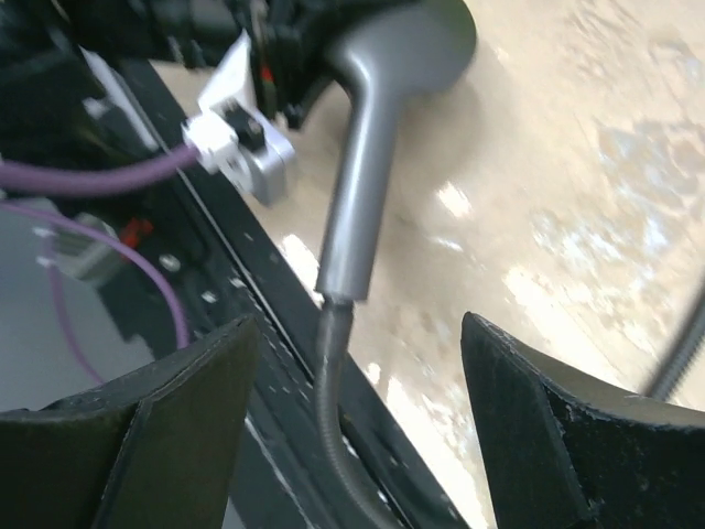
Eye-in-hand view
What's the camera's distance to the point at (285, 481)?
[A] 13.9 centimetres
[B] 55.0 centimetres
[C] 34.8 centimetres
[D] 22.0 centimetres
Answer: [C]
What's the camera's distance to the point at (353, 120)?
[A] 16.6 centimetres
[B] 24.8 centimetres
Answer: [B]
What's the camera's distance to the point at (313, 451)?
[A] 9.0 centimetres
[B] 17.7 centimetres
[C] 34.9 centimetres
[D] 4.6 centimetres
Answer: [C]
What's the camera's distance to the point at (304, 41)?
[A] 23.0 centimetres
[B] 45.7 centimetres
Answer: [A]
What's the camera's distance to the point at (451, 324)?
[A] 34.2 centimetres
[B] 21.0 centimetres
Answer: [A]
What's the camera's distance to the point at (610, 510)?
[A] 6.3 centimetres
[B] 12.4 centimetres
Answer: [A]
